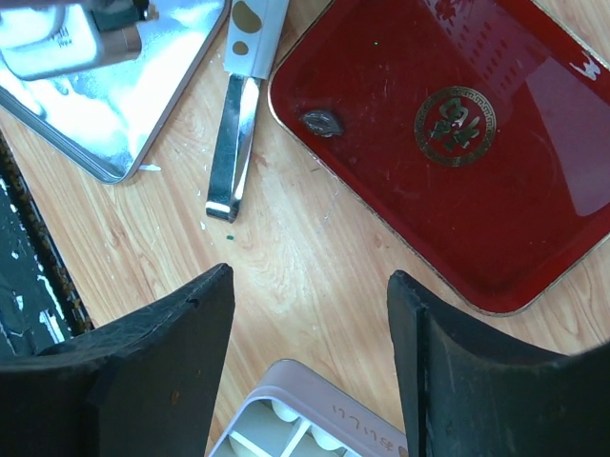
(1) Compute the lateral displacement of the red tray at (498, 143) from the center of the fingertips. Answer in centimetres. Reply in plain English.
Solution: 12.5 cm to the right to line up with the red tray.
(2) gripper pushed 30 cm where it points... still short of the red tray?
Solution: No
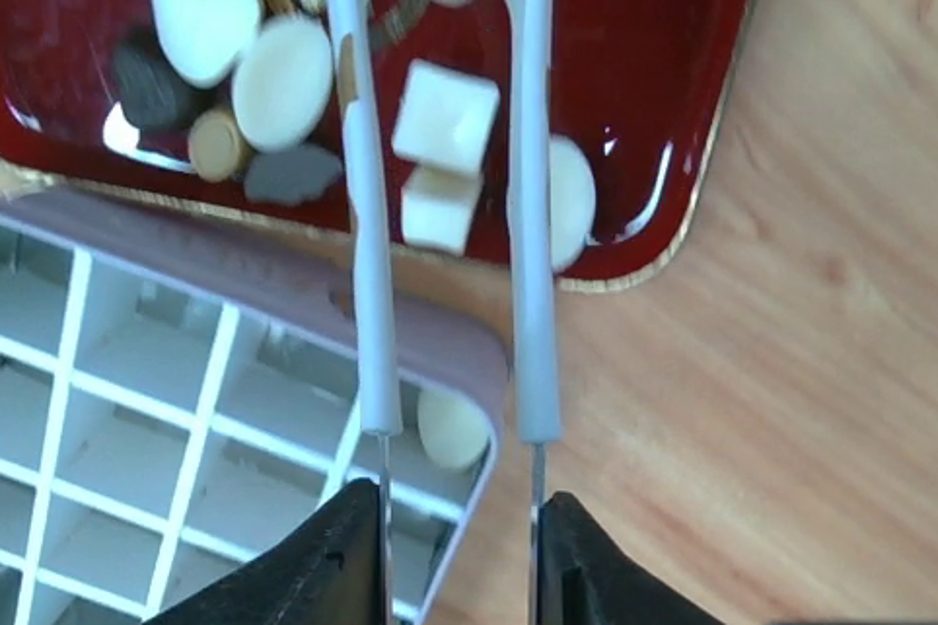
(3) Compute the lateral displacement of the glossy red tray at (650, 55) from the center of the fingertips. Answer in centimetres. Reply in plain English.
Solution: 5.4 cm to the right to line up with the glossy red tray at (650, 55).
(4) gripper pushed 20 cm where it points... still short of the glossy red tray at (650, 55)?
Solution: No
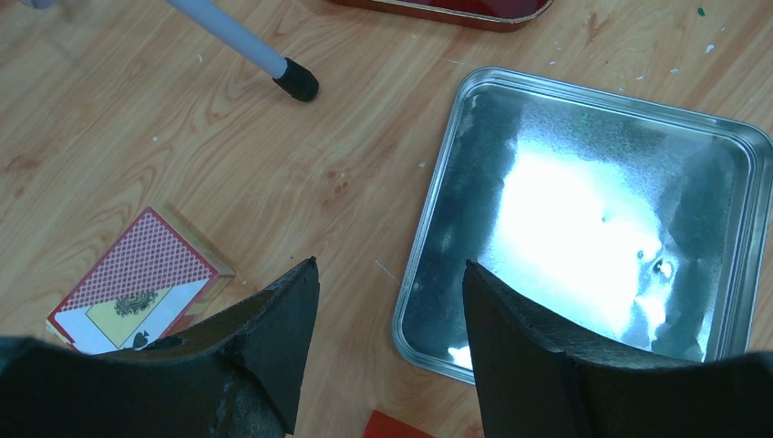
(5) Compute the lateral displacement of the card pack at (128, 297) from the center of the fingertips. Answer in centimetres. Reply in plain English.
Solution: 15.7 cm to the left to line up with the card pack at (128, 297).
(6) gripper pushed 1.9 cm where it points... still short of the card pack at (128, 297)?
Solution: Yes
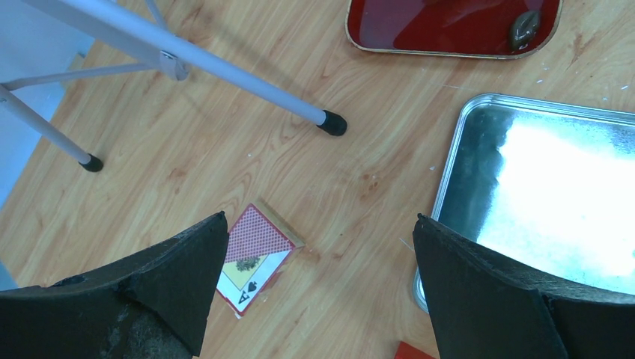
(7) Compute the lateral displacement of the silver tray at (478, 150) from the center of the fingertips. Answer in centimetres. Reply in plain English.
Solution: 12.9 cm to the right to line up with the silver tray.
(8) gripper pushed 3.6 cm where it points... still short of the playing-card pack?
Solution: Yes
